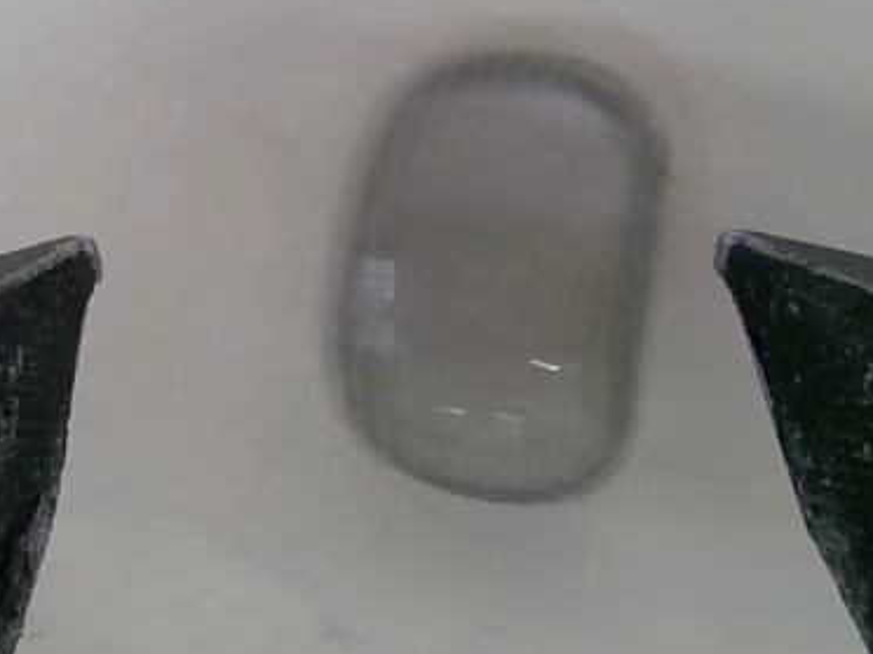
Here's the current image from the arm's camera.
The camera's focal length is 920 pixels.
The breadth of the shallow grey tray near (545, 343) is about 4.8 centimeters.
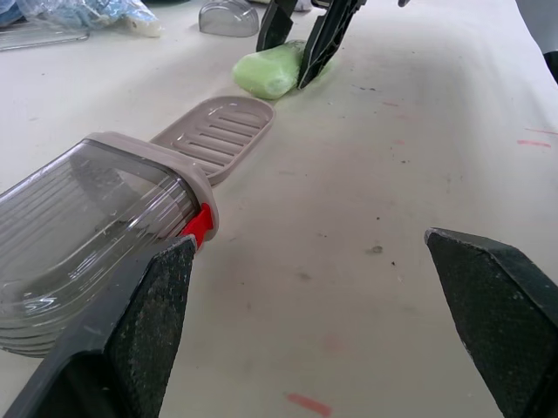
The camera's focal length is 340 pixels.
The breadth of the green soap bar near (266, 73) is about 5.3 centimeters.
